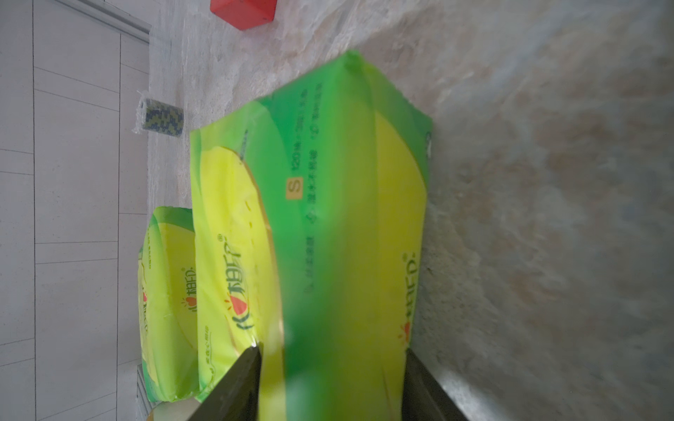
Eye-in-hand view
fingertip plane to the small red block (cm): 18.6
distance, fingertips to the straight green pack located at 167,269 (cm): 14.5
TCP aim correction toward the small red block (cm; positive means left and down): 8.0, -14.5
